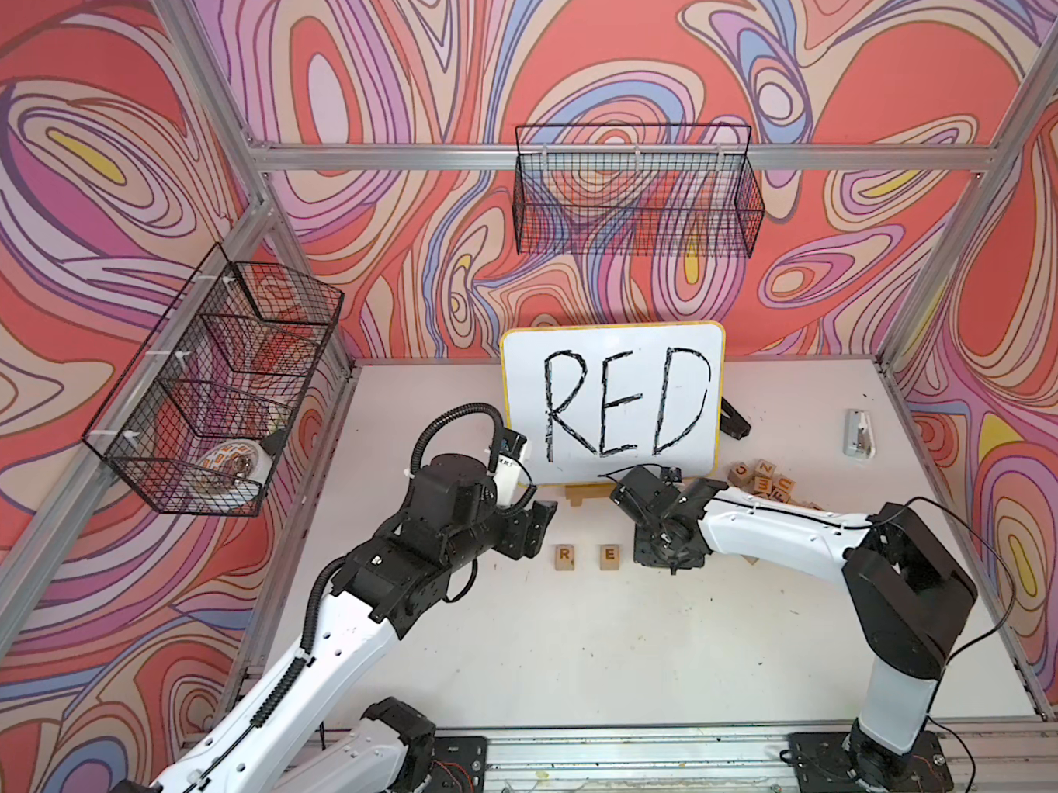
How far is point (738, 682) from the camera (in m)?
0.820
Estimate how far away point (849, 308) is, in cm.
117.5
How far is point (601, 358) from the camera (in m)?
0.884
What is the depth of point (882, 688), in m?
0.581
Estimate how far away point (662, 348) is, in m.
0.878
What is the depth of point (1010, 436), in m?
0.893
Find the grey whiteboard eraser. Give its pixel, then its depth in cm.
(859, 427), 108.6 cm
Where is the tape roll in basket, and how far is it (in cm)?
(231, 457), 74.3 cm
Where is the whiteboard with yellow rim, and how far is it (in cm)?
(585, 403), 91.2 cm
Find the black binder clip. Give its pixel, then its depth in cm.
(733, 422), 109.6 cm
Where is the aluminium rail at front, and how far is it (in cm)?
(969, 770), 67.2 cm
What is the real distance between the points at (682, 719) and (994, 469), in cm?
65.9
